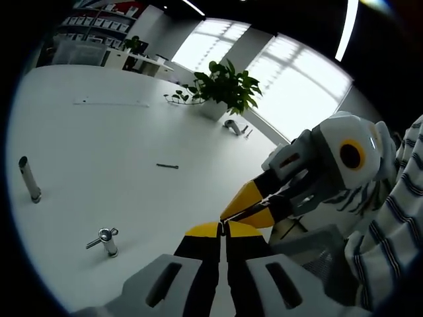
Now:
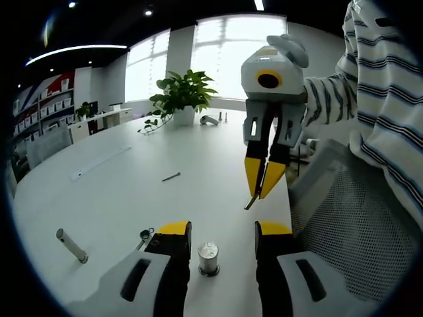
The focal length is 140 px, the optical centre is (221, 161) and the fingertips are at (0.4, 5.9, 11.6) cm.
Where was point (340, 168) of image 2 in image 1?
[325, 255]
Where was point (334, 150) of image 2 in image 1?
[332, 238]
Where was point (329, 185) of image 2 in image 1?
[307, 261]
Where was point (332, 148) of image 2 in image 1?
[331, 235]
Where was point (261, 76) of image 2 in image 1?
[348, 146]
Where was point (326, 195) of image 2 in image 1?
[299, 266]
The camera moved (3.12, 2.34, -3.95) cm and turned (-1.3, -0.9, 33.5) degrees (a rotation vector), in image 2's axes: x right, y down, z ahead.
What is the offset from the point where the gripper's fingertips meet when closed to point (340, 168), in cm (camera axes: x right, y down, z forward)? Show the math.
Match in image 1: (325, 255)
Lens distortion: too large to triangulate
Depth by eye ≈ 19.2 cm
Right of the camera ≈ 22.6 cm
Down from the camera ≈ 1.4 cm
From the fingertips = (right, down, depth) - fingertips = (22.6, 1.4, 19.2) - (0.4, 5.9, 11.6) = (22.2, -4.5, 7.6) cm
Between the fingers? no
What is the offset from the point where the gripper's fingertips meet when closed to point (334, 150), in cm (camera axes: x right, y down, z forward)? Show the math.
Match in image 1: (332, 238)
Lens distortion: too large to triangulate
Depth by eye ≈ 21.6 cm
Right of the camera ≈ 23.3 cm
Down from the camera ≈ -2.1 cm
From the fingertips = (right, down, depth) - fingertips = (23.3, -2.1, 21.6) - (0.4, 5.9, 11.6) = (22.9, -8.0, 10.0) cm
Between the fingers? no
